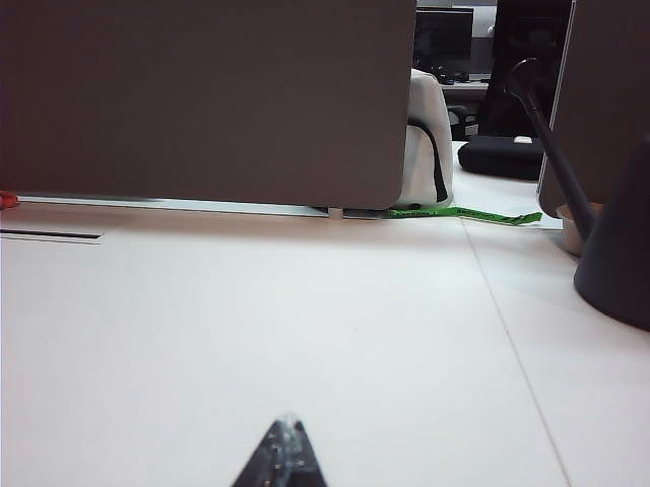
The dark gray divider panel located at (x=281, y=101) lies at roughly 26 inches from the camera.
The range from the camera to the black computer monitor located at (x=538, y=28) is 111 inches.
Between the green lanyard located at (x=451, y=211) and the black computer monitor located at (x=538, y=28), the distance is 104 inches.
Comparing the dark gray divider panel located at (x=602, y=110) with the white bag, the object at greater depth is the white bag.
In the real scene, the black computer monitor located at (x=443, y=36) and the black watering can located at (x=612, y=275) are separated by 141 inches, point to point.
